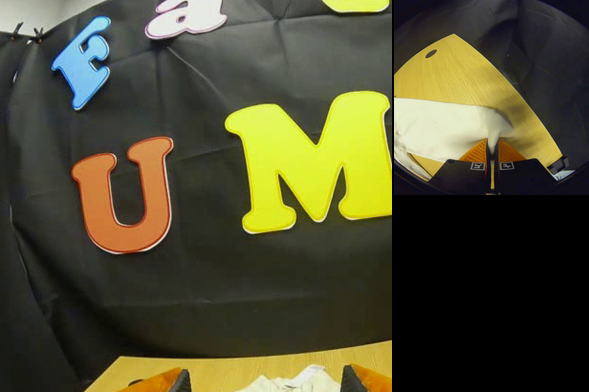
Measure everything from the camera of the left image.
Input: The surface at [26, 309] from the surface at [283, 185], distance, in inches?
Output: I get 33 in.
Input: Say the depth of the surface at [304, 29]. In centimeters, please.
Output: Roughly 62 cm from the viewpoint.
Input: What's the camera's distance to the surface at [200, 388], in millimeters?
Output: 548 mm.
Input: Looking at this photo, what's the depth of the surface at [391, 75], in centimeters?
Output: 54 cm from the camera.
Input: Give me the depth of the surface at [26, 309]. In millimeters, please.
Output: It's roughly 781 mm from the lens.
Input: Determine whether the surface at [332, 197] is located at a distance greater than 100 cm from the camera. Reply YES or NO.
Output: NO
